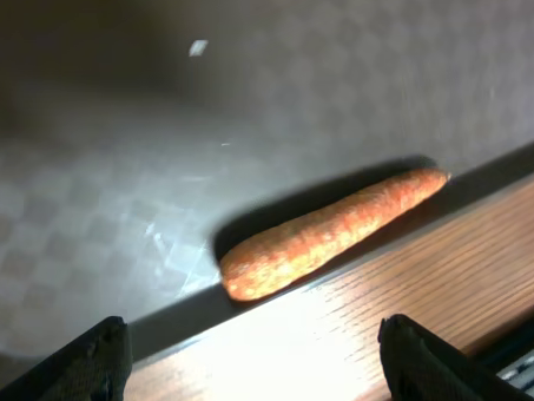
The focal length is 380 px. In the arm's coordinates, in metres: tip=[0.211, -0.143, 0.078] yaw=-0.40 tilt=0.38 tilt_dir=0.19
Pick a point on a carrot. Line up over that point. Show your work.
Carrot: at (275, 257)
Spot straight below the gripper: (190, 228)
Error right in the picture ≈ 0.033 m
Error up in the picture ≈ -0.008 m
Picture right, in the arm's axes = (cos(yaw), sin(yaw)) = (cos(-0.40), sin(-0.40)) = (0.921, -0.389)
Picture up, in the arm's axes = (-sin(yaw), cos(yaw)) = (0.389, 0.921)
Move = error right × picture right + error up × picture up = 0.033 × (0.921, -0.389) + (-0.008) × (0.389, 0.921) = (0.027, -0.020) m
Target = tip + move = (0.211, -0.143) + (0.027, -0.020) = (0.238, -0.163) m
Distance to move = √(0.027² + (-0.020)²) = 0.034 m
Lined up before the move (within 0.02 m)? 0.034 ≥ 0.02, so no
